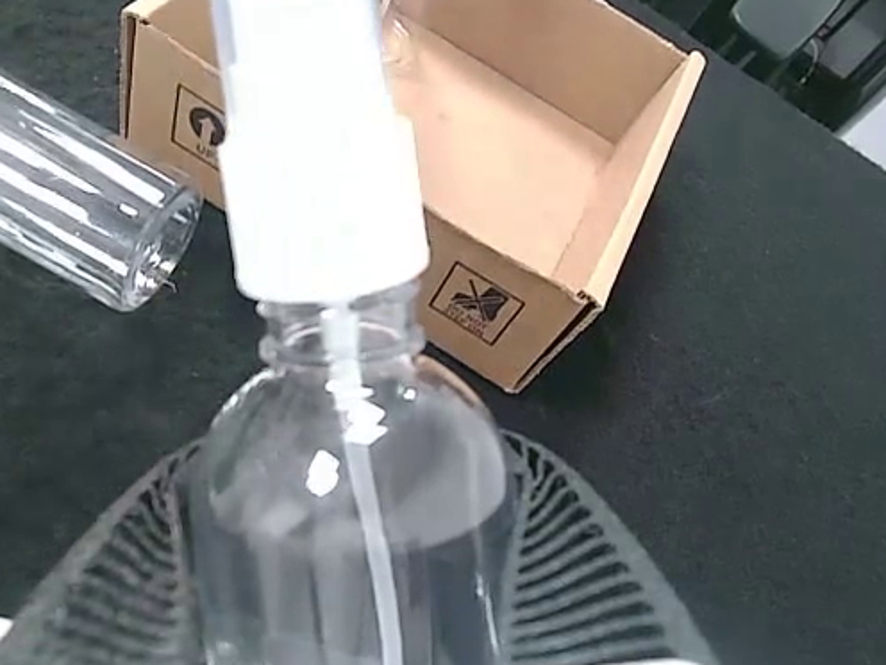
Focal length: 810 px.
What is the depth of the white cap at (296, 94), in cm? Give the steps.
Physical span ≈ 2.2 cm
Edge pixels: (227, 103), (384, 83)
Span in pixels = sqrt((384 - 227)^2 + (103 - 83)^2) = 158 px
Distance = focal length * physical span / span in pixels = 810 * 2.2 / 158 = 11.3 cm
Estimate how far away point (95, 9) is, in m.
0.288
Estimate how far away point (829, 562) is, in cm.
25.7
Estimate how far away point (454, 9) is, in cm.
35.0
